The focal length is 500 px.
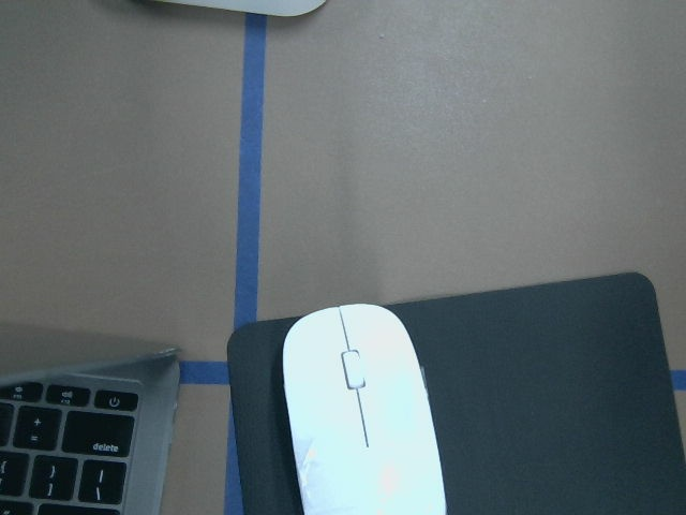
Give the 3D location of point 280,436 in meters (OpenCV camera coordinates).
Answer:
(-0.028, 0.078, 0.221)

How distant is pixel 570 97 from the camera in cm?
25.5

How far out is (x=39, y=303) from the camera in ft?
0.708

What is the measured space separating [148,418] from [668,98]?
0.300 m

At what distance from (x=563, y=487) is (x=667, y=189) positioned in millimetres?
158

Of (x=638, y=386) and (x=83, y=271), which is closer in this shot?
(x=83, y=271)

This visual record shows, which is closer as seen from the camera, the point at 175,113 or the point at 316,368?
the point at 316,368

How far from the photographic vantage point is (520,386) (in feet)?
0.773

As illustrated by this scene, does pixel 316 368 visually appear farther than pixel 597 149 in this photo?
No

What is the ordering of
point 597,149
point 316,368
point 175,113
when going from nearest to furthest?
point 316,368 < point 175,113 < point 597,149

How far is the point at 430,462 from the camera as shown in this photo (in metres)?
0.202

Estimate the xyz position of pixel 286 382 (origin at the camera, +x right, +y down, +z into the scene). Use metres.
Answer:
(-0.023, 0.051, 0.207)

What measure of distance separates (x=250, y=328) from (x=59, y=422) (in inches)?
3.35

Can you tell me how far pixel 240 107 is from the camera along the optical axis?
0.235m

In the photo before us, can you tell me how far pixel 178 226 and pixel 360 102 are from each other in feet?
0.344

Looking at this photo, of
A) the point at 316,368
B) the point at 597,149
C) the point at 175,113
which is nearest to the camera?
the point at 316,368

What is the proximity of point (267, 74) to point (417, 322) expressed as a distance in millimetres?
138

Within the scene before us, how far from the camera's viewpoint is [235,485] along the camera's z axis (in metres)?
0.217

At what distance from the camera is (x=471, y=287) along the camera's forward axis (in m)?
0.238

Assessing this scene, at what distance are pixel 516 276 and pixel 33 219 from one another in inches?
8.78

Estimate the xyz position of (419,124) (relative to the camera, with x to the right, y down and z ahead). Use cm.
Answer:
(3.8, -6.6, 24.4)

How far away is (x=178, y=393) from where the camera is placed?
0.218m

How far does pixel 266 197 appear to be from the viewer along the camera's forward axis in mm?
232
